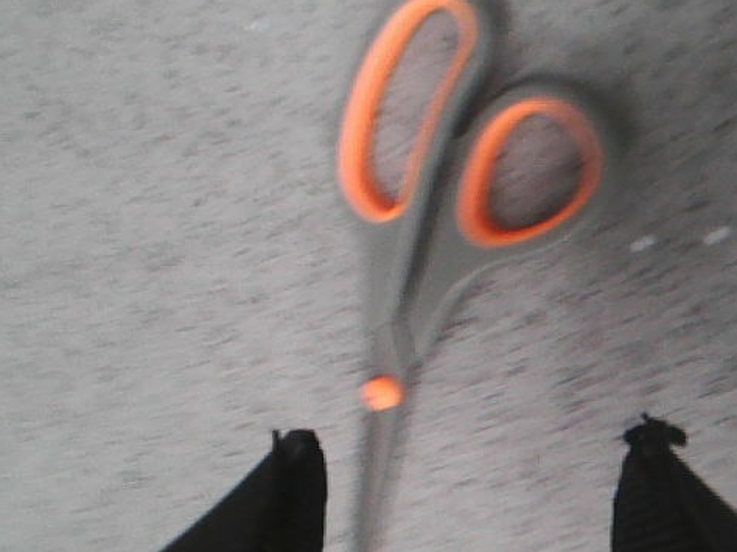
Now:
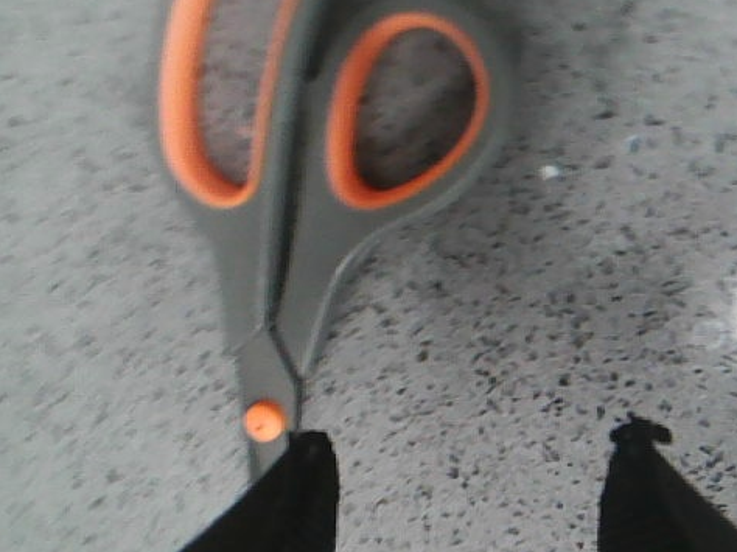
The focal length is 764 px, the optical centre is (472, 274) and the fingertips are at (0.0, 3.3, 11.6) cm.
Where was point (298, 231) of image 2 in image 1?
[428, 251]
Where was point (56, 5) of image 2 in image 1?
[277, 43]
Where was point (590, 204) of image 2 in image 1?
[674, 276]
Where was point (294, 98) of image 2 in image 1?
[443, 148]
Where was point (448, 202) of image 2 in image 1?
[551, 253]
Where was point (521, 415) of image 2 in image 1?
[593, 440]
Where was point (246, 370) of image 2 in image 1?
[376, 348]
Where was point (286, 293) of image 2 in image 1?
[415, 296]
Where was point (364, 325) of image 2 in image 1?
[471, 335]
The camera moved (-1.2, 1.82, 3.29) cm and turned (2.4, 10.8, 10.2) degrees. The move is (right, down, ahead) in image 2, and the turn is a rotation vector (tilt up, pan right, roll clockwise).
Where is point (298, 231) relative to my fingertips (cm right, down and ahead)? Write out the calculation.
Match in image 1: (428, 251)
Lens distortion: small
Without the rotation = (428, 251) rotated by (-2.4, -10.8, -10.2) degrees = (280, 304)
Shift in y = 304 - 231 = 73 px
Pixels from centre = 304 - 274 = 30 px
Depth = (focal length * move down - pixels from centre * move ahead) / shift = (764 * 1.82 - 30 * 3.29) / 73 = (1390.48 - 98.7) / 73 = 1291.78 / 73 = 17.7 cm
Right of the camera = (x - centre x) * depth / focal length = (298 - 472) * 17.7 / 764 = -4.0 cm
Down from the camera = (y - centre y) * depth / focal length = (231 - 274) * 17.7 / 764 = -1.0 cm
From the fingertips = (right, down, depth) - fingertips = (-4.0, -1.0, 17.7) - (0.0, 3.3, 11.6) = (-4.0, -4.3, 6.1) cm
Between the fingers? no
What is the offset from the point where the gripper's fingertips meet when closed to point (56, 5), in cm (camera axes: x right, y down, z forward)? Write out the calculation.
Match in image 1: (277, 43)
Lens distortion: small
Without the rotation = (277, 43) rotated by (-2.4, -10.8, -10.2) degrees = (79, 115)
Shift in y = 115 - 5 = 110 px
Pixels from centre = 115 - 274 = -159 px
Depth = (focal length * move down - pixels from centre * move ahead) / shift = (764 * 1.82 - (-159) * 3.29) / 110 = (1390.48 - (-523.11)) / 110 = 1913.59 / 110 = 17.4 cm
Right of the camera: about -9.3 cm
Down from the camera: about -6.0 cm
From the fingertips = (right, down, depth) - fingertips = (-9.3, -6.0, 17.4) - (0.0, 3.3, 11.6) = (-9.3, -9.3, 5.8) cm
Between the fingers? no
